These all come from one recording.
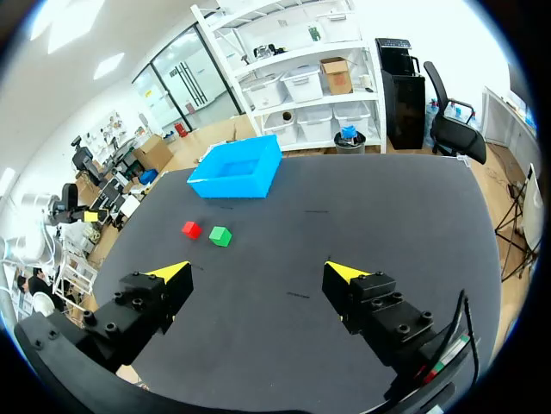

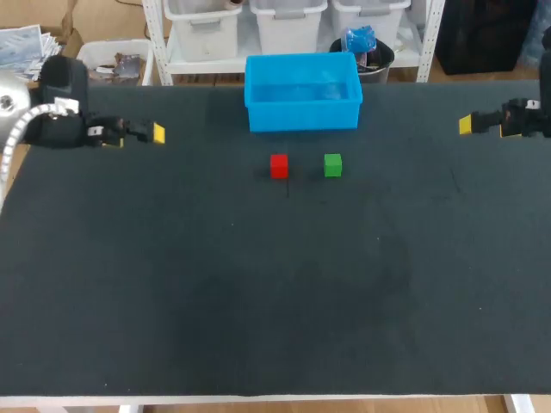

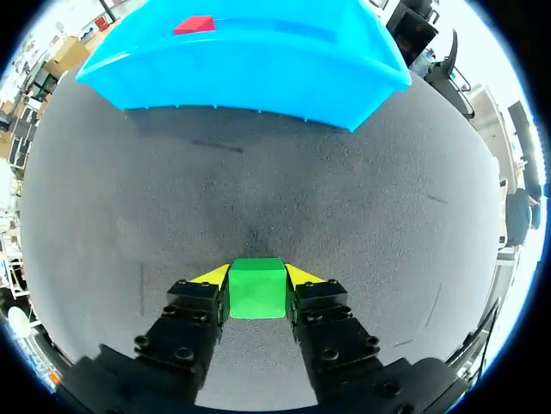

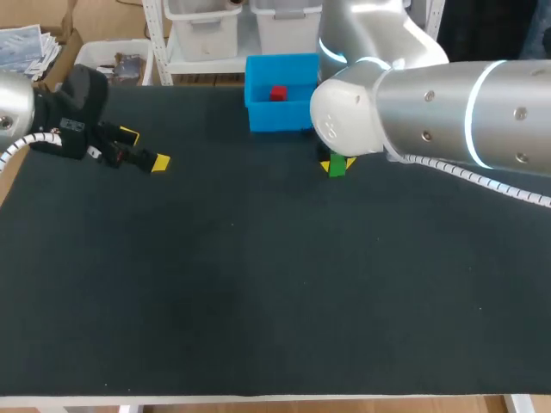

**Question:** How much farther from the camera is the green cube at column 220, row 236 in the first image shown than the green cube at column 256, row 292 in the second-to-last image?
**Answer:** 267mm

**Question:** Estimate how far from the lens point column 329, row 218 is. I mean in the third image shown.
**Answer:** 111mm

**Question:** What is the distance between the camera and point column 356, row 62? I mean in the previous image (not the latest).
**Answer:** 56mm

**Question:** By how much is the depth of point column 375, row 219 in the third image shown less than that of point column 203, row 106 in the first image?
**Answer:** 3330mm

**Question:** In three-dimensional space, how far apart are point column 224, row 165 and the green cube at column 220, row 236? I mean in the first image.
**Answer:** 310mm

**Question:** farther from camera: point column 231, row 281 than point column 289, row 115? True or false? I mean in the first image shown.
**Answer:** false

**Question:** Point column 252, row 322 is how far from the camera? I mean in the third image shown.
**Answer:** 104mm

